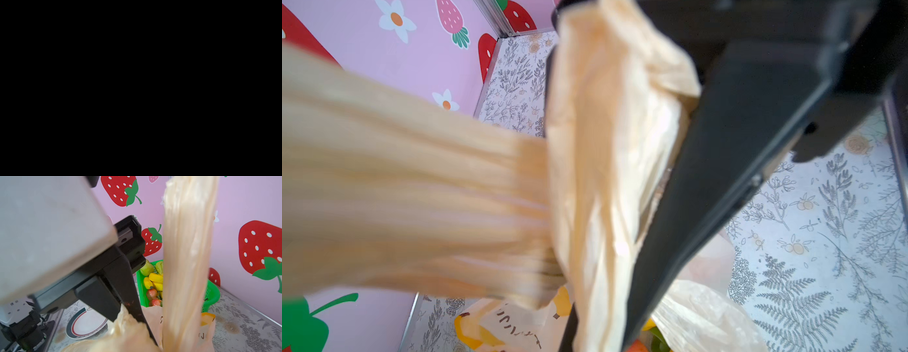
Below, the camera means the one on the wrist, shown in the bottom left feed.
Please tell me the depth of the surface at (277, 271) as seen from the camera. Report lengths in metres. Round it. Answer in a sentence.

The surface at (277, 271) sits 0.34 m from the camera.

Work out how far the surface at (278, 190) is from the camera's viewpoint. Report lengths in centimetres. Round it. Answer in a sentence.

Relative to the camera, the surface at (278, 190) sits at a depth of 31 cm.

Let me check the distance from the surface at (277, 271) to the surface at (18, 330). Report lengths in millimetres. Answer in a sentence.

Taking depth into account, the surface at (277, 271) and the surface at (18, 330) are 818 mm apart.

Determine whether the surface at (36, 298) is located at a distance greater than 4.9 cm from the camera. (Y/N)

Y.

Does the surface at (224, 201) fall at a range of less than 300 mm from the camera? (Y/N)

N.

